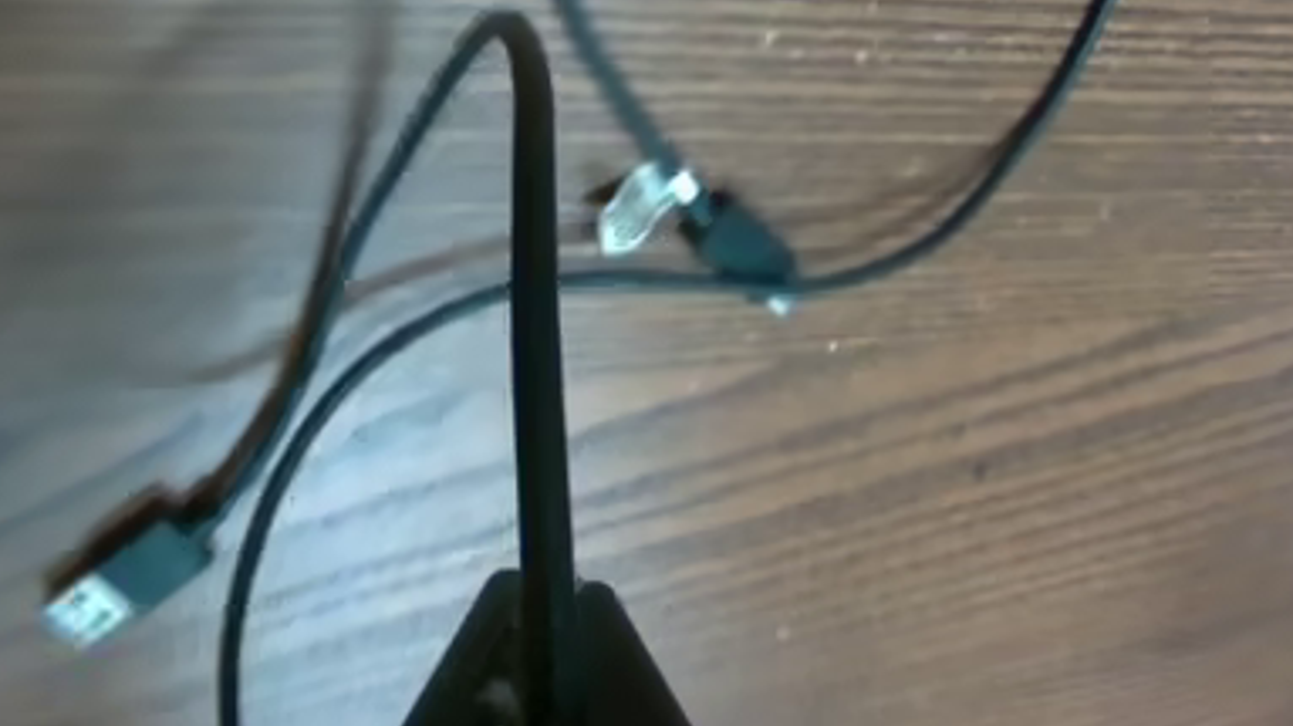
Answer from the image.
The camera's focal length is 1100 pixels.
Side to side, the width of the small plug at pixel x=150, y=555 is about 1.7cm.
